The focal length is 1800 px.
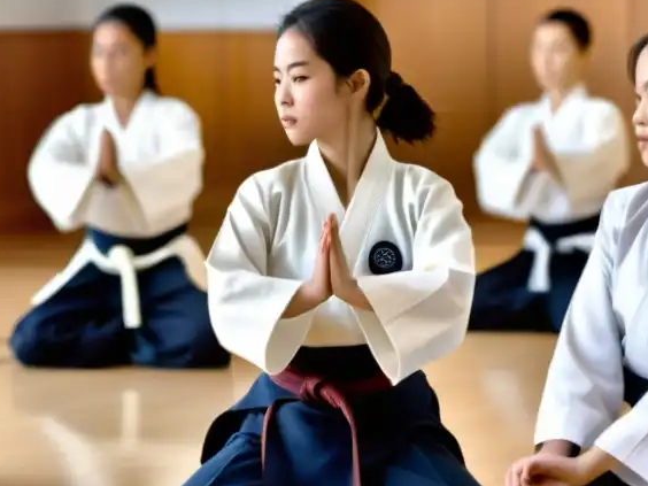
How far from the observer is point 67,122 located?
19.7ft

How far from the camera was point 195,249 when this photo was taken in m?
5.99

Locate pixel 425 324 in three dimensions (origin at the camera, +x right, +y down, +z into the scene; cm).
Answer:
(17, 14, 309)

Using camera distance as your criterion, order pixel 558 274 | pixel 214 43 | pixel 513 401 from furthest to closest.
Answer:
pixel 214 43 > pixel 558 274 > pixel 513 401

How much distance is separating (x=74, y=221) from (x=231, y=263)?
106 inches

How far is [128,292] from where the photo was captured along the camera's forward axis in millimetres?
5769

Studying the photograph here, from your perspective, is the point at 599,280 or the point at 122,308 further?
the point at 122,308

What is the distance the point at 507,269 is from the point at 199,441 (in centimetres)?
239

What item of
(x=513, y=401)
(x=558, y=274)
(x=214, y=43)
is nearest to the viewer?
(x=513, y=401)

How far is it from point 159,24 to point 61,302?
383 centimetres

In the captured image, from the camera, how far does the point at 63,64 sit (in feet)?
31.2

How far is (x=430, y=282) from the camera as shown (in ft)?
10.2

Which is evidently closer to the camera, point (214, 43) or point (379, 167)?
point (379, 167)

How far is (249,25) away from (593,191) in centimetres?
315

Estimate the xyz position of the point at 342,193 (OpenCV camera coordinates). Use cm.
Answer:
(3, -9, 328)

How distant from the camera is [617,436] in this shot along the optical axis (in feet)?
8.92

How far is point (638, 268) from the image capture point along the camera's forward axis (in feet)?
9.38

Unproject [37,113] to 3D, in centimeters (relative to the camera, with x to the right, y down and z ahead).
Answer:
(-150, -68, 940)

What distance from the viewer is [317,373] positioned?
3217mm

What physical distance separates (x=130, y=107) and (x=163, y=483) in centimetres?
223

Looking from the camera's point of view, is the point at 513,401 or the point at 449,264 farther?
the point at 513,401

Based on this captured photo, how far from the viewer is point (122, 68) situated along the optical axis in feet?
19.1

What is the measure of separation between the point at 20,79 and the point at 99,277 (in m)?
3.54
